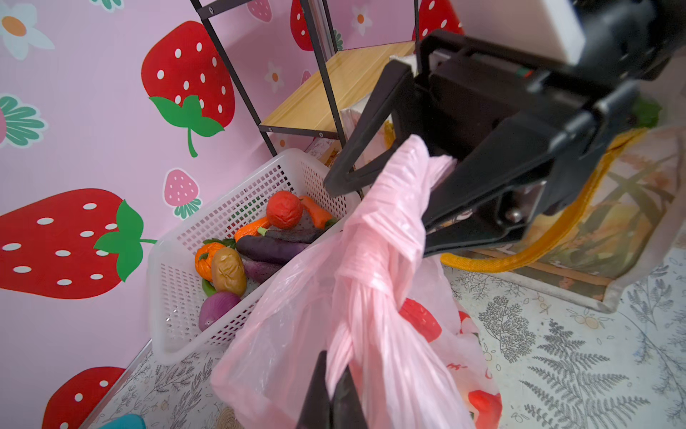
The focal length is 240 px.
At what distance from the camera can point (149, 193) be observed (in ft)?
1.452

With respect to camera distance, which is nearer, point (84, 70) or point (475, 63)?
point (475, 63)

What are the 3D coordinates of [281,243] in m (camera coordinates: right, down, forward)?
(-0.094, 0.032, 0.432)

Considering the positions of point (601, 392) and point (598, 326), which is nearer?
point (601, 392)

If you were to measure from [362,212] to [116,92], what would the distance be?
1.619ft

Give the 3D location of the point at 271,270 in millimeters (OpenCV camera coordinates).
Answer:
(-106, 72, 412)

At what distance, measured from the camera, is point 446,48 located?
0.130 meters

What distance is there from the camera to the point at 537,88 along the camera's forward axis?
93mm

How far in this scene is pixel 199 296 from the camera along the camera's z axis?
459 millimetres

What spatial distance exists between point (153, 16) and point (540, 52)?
54.6 centimetres

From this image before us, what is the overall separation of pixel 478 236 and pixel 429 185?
4.4 cm

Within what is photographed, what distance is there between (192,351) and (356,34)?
0.753m

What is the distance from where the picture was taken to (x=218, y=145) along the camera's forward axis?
20.63 inches

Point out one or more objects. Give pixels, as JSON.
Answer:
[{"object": "knot", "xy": [374, 238]}]

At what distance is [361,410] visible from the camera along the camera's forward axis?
6.4cm

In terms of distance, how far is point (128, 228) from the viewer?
42.7 centimetres

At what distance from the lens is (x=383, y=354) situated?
73mm
